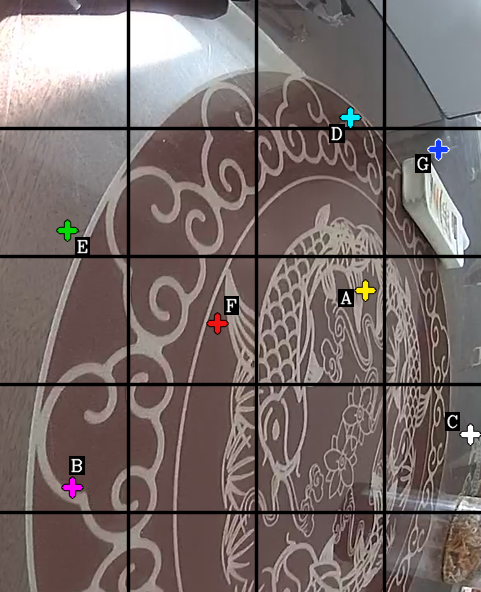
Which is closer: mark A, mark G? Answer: Pretty sure it's mark A.
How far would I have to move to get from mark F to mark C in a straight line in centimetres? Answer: Close to 35.8 centimetres.
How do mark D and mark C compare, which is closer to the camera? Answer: Should be mark D.
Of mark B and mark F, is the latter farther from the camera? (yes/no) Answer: yes
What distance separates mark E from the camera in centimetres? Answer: Somewhere near 12.7 centimetres.
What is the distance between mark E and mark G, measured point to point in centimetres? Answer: Around 37.8 centimetres, point to point.
